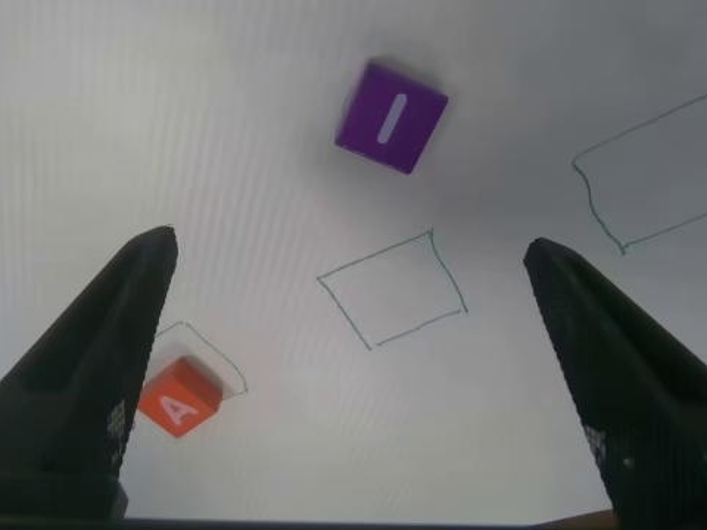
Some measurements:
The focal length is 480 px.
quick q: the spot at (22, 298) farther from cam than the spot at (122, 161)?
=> yes
